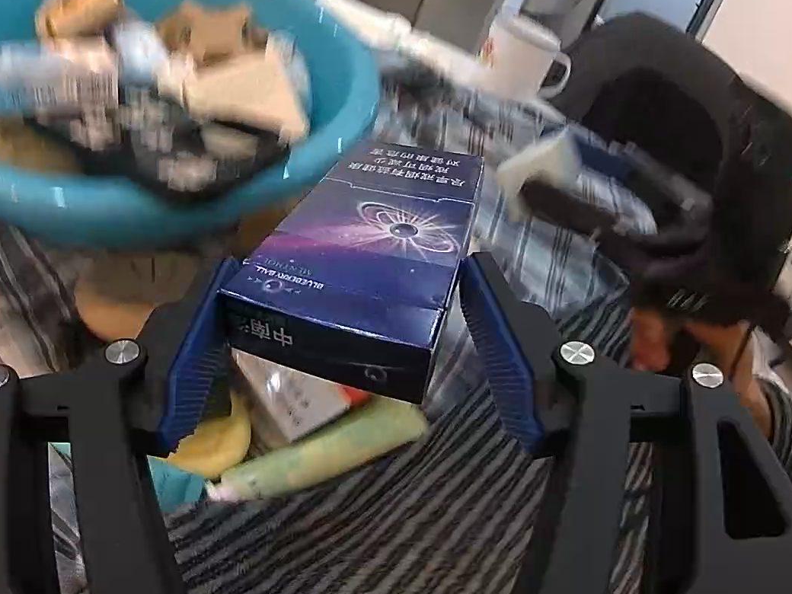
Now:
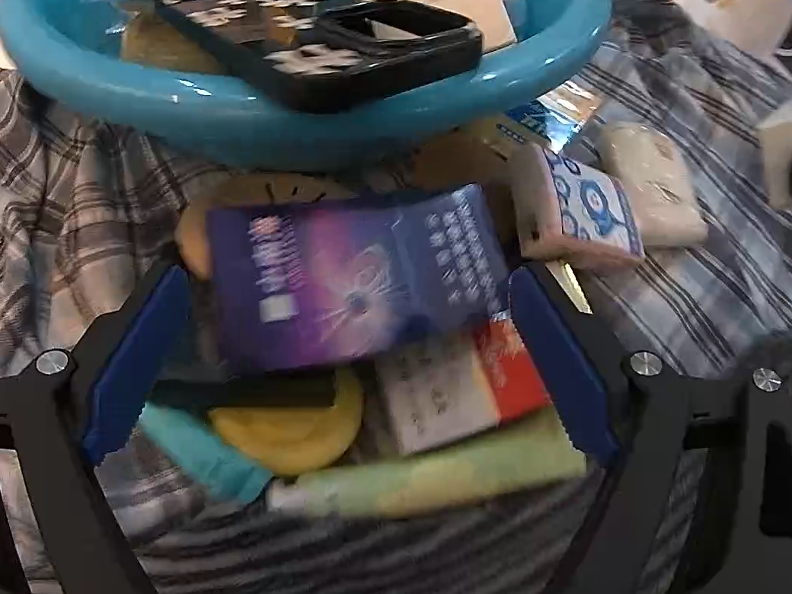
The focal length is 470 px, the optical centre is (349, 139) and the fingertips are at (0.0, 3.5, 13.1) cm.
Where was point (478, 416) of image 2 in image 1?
[333, 404]
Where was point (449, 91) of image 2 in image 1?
[269, 181]
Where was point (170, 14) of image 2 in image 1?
[43, 124]
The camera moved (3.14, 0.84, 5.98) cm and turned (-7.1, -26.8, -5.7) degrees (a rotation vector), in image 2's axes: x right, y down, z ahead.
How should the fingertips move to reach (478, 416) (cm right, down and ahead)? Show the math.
Same point in image 1: (333, 404)
Lens distortion: too large to triangulate
Depth by eye ≈ 13.9 cm
Right of the camera ≈ 4.5 cm
Down from the camera ≈ 9.7 cm
Offset = (right, down, depth) − fingertips = (4.5, 9.7, 13.9) − (0.0, 3.5, 13.1) = (4.5, 6.2, 0.8) cm
Between the fingers? no
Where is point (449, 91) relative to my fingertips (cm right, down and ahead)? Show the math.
Same point in image 1: (269, 181)
Lens distortion: small
With the camera's turn undone = (269, 181) rotated by (7.1, 26.8, 5.7) degrees = (493, 125)
Parallax in x = 493 − 449 = 44 px
Pixels from centre = 493 − 349 = 144 px
Depth = (focal length × move right − pixels from centre × move ahead) ÷ parallax = (470 × 3.14 − 144 × 5.98) ÷ 44 = (1475.8 − 861.12) ÷ 44 = 614.68 ÷ 44 = 14.0 cm
Right of the camera = (x − centre x) × depth ÷ focal length = (449 − 349) × 14.0 ÷ 470 = 3.0 cm
Down from the camera = (y − centre y) × depth ÷ focal length = (91 − 139) × 14.0 ÷ 470 = -1.4 cm
Offset = (right, down, depth) − fingertips = (3.0, -1.4, 14.0) − (0.0, 3.5, 13.1) = (3.0, -4.9, 0.9) cm
Between the fingers? no
